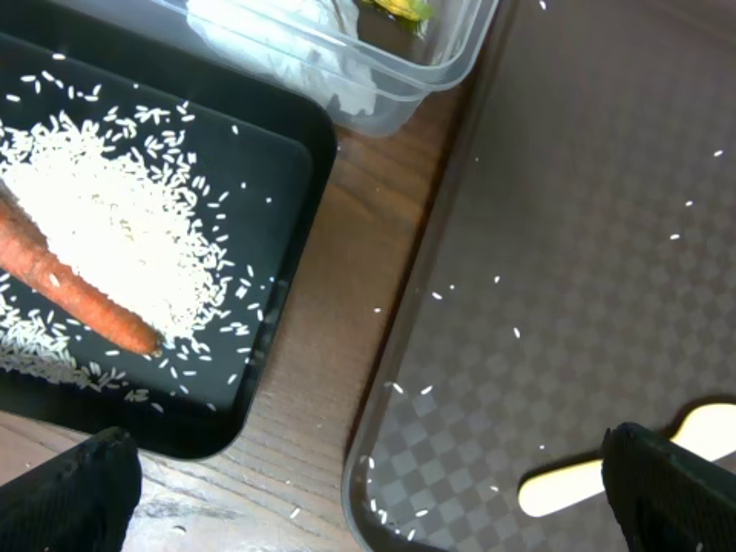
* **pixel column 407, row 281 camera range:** 11.6 inches.
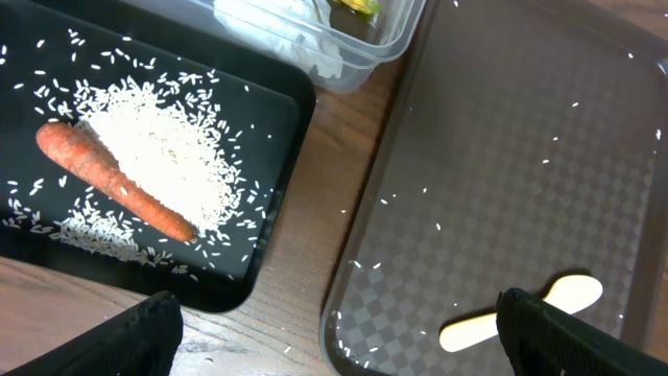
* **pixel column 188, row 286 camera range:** 10.2 inches.
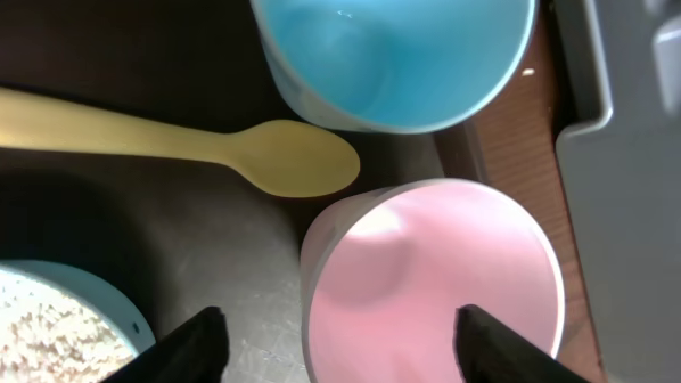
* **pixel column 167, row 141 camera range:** 5.8 inches.
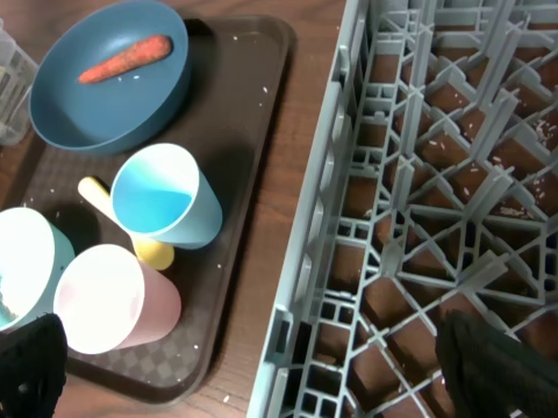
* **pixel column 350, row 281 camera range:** 12.0 inches.
